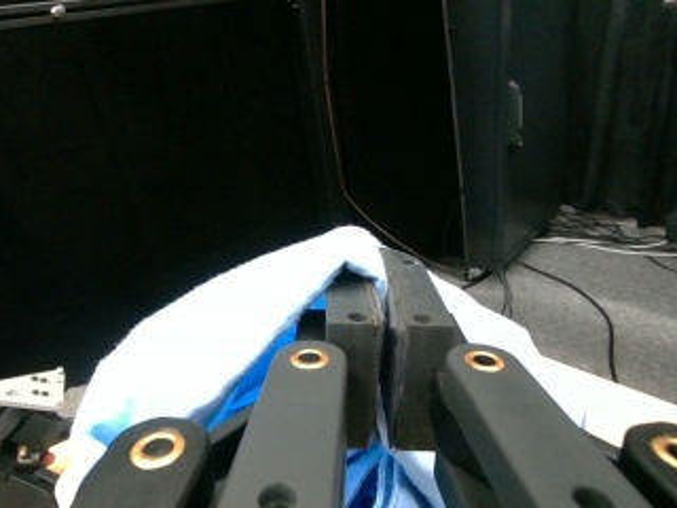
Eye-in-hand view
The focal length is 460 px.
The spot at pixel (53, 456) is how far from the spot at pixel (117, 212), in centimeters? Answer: Approx. 83.4 cm
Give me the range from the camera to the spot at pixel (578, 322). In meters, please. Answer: Approx. 1.413 m
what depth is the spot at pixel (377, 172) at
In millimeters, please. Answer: Approx. 1528 mm
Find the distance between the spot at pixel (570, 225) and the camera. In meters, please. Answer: Approx. 1.934 m
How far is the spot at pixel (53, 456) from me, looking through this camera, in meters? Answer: Approx. 0.386 m
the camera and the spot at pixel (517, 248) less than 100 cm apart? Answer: No
